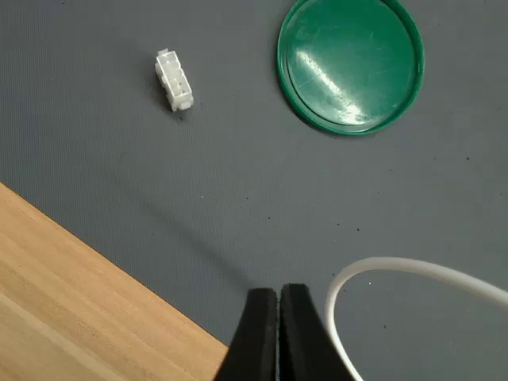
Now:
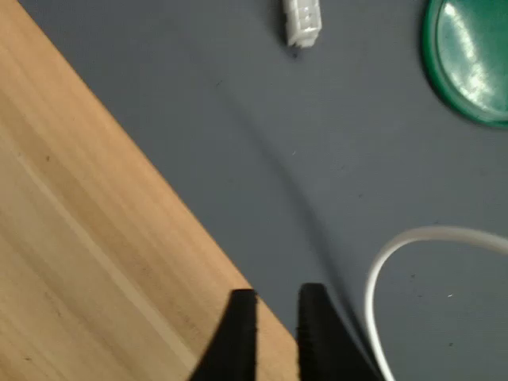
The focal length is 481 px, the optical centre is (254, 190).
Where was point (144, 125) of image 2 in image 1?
[64, 207]
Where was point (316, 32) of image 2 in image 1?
[190, 95]
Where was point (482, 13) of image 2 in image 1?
[320, 51]
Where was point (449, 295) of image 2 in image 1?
[367, 284]
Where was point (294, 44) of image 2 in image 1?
[177, 108]
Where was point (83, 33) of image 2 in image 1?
out of view
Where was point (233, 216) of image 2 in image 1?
[163, 265]
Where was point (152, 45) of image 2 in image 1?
[56, 139]
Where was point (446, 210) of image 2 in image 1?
[342, 213]
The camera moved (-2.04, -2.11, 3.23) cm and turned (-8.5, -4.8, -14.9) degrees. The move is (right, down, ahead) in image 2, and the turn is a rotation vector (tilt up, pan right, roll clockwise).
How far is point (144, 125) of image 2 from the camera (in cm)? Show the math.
In image 1: (64, 207)
Lens distortion: small
Corrected for the turn = (64, 207) rotated by (8.5, 4.8, 14.9) degrees = (118, 93)
Shift in y = 93 - 125 = -32 px
Pixels from centre = 93 - 190 = -97 px
Depth = (focal length · move down - pixels from centre · move ahead) / shift = (481 · (-2.11) - (-97) · 3.23) / (-32) = (-1014.91 - (-313.31)) / (-32) = -701.6 / (-32) = 21.9 cm
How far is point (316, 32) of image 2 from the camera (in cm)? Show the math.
In image 1: (190, 95)
Lens distortion: small
Corrected for the turn = (190, 95) rotated by (8.5, 4.8, 14.9) degrees = (265, 11)
Shift in x = 265 - 316 = -51 px
Pixels from centre = 265 - 254 = 11 px
Depth = (focal length · move right - pixels from centre · move ahead) / shift = (481 · (-2.04) - 11 · 3.23) / (-51) = (-981.24 - 35.53) / (-51) = -1016.77 / (-51) = 19.9 cm
